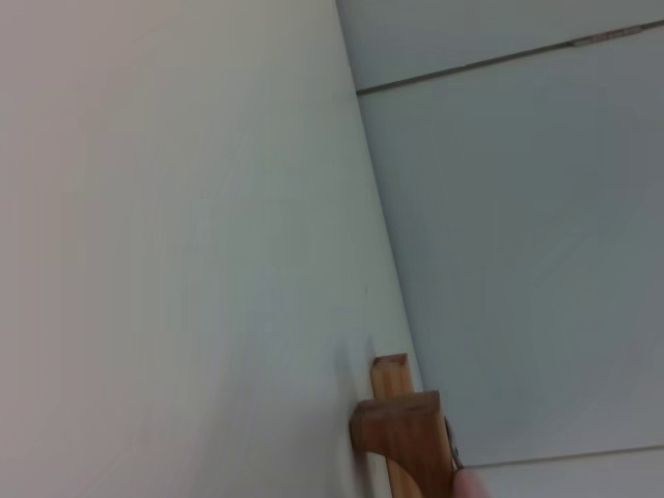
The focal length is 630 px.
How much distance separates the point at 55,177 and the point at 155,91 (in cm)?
3.7

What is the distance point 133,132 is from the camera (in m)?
0.095

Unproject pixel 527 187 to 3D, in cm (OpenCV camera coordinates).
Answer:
(15.8, -5.1, 49.8)

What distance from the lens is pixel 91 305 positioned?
7.5 centimetres

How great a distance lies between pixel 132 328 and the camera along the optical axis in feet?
0.273

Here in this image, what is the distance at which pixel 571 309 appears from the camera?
54.5cm

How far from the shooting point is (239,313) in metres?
0.124

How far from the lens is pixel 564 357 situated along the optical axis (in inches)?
22.37

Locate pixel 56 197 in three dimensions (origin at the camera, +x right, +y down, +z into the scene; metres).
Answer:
(-0.031, -0.006, 0.073)

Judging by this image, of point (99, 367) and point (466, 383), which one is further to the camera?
point (466, 383)

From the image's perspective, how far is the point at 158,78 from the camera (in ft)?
0.355

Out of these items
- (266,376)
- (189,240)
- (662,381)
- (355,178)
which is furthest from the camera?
(662,381)

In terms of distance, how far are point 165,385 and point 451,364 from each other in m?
0.524

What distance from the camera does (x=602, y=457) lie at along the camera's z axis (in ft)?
2.035

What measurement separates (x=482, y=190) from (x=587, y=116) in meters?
0.091

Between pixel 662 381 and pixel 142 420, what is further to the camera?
pixel 662 381

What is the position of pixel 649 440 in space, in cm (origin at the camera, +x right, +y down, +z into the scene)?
(30.7, 17.9, 60.3)

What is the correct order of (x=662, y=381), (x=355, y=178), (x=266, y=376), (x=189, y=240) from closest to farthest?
1. (x=189, y=240)
2. (x=266, y=376)
3. (x=355, y=178)
4. (x=662, y=381)

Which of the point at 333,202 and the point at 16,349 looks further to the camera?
the point at 333,202

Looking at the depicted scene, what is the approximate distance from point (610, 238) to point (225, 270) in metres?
0.461

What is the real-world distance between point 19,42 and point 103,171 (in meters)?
0.019

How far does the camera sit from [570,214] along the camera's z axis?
19.84 inches

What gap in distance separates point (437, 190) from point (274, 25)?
12.27 inches
